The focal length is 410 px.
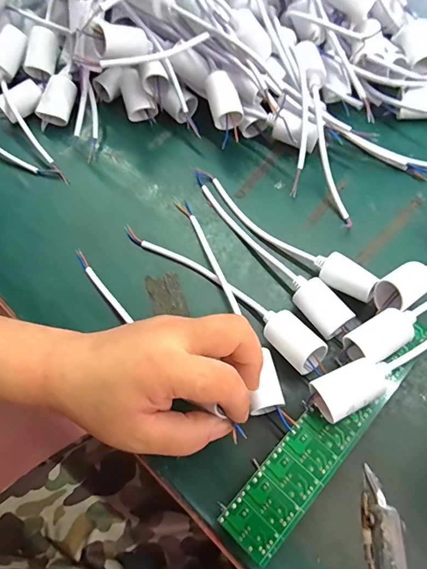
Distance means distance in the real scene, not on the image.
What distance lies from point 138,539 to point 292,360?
24.2cm

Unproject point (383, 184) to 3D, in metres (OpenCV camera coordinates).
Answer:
(0.164, -0.096, 0.386)

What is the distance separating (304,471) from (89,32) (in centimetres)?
41.2

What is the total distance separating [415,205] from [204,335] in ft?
0.839

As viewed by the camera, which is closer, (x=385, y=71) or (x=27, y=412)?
(x=385, y=71)

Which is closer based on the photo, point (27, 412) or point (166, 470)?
point (166, 470)

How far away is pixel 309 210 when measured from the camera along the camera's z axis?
0.376 metres

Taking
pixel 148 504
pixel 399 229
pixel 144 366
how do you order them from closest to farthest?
1. pixel 144 366
2. pixel 399 229
3. pixel 148 504

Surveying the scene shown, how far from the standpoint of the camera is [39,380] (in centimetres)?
24.6

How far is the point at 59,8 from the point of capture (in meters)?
0.452

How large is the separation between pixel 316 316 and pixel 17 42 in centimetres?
41.5

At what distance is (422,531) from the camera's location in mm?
263

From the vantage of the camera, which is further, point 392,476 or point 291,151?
point 291,151

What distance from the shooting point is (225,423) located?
248mm

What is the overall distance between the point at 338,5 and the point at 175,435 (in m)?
0.415

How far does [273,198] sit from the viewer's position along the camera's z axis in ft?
1.264

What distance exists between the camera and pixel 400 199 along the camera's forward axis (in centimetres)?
37.6

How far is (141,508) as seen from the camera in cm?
39.3

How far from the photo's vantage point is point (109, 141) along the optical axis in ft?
1.507

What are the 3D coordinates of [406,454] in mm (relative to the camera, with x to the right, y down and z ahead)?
(138, 122, 280)

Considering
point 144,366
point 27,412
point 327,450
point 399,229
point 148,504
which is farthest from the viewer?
point 27,412

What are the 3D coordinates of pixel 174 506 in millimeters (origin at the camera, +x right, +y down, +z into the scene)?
(-38, 218, 393)

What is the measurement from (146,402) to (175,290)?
0.448 feet
